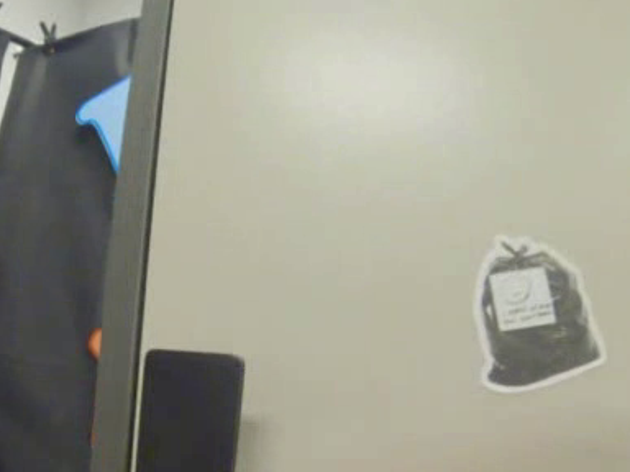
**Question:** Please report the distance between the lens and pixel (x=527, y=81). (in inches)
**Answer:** Approximately 7.2 inches

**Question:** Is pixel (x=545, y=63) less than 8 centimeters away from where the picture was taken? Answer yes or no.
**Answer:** No

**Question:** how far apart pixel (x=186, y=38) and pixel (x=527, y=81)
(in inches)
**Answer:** Approximately 5.7 inches

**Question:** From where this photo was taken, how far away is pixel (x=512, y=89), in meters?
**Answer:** Approximately 0.182 meters

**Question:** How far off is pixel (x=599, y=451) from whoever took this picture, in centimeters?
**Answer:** Approximately 13.8 centimeters

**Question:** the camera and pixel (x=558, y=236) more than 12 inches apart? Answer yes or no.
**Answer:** No

